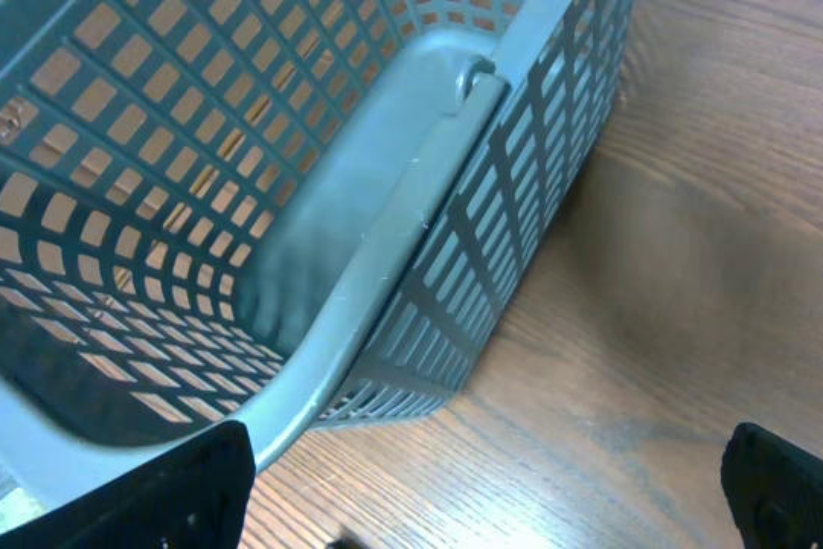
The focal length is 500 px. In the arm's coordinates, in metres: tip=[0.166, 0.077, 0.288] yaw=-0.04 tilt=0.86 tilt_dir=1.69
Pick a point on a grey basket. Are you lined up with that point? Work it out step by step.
Grey basket: at (285, 165)
Going straight down, the gripper lands at: (554, 473)
Gap right in the picture ~ -0.224 m
Gap up in the picture ~ 0.253 m
Picture right, in the arm's axes = (cos(yaw), sin(yaw)) = (cos(-0.04), sin(-0.04)) = (0.999, -0.040)
Picture up, in the arm's axes = (-sin(yaw), cos(yaw)) = (0.040, 0.999)
Move = gap right * picture right + gap up * picture up = -0.224 * (0.999, -0.040) + 0.253 * (0.040, 0.999) = (-0.214, 0.262) m
Target = tip + move = (0.166, 0.077) + (-0.214, 0.262) = (-0.048, 0.339) m
Length of the move = sqrt((-0.214)**2 + 0.262**2) = 0.338 m
Lined up (within 0.02 m)? 0.338 >= 0.02, so no
